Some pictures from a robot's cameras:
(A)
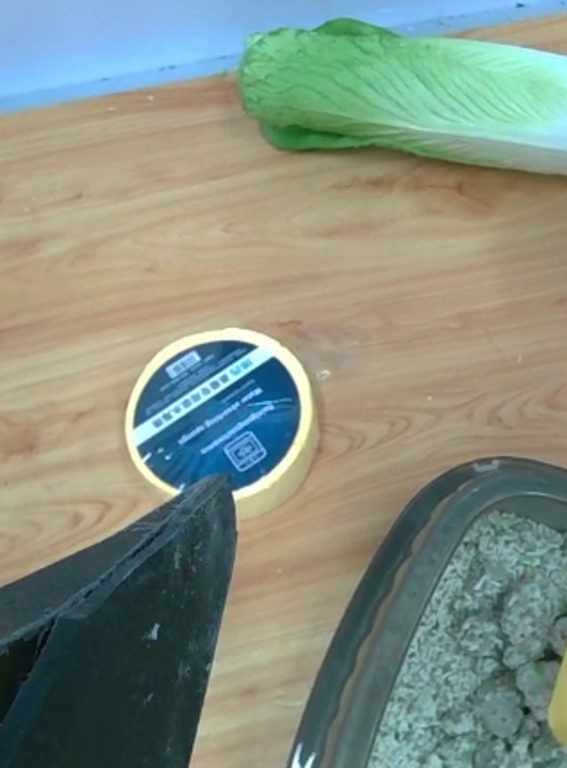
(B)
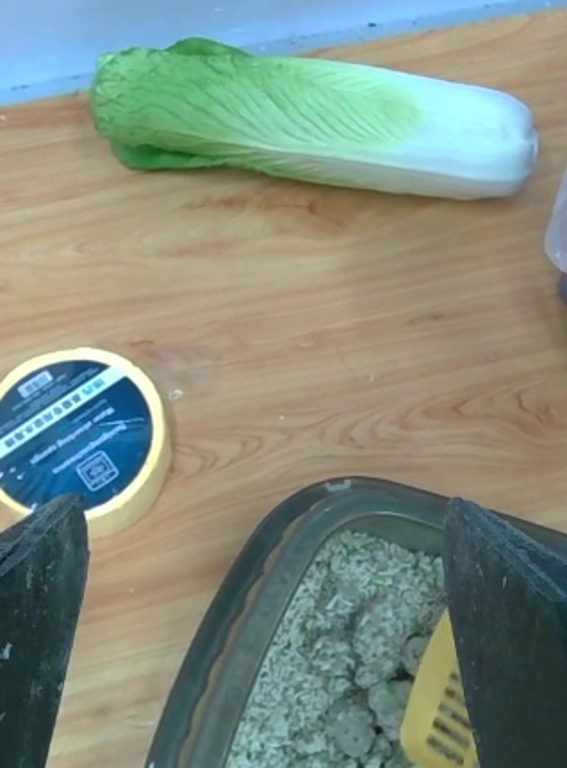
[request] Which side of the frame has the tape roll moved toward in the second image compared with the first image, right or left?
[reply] Left
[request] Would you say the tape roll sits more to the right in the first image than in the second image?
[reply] Yes
